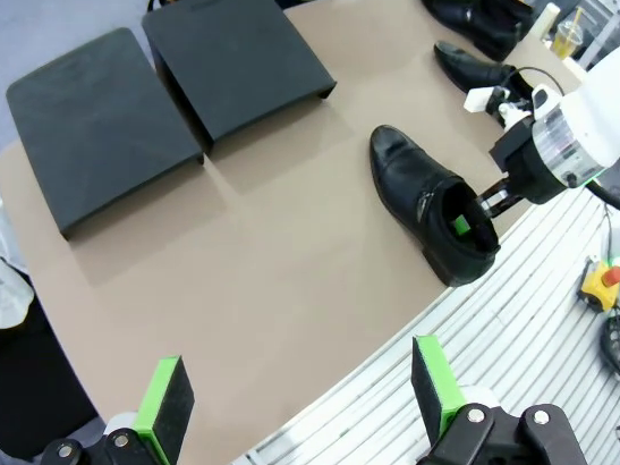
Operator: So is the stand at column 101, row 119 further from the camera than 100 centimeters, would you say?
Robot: no
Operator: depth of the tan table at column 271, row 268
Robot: 53.3 centimeters
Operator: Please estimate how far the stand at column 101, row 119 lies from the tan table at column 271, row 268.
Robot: 30.5 centimeters
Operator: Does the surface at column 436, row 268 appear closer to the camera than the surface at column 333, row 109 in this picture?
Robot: yes
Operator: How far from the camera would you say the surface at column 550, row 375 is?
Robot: 66.3 centimeters
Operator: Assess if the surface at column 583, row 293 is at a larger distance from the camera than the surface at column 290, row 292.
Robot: yes
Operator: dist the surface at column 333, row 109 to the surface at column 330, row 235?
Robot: 22.6 centimeters
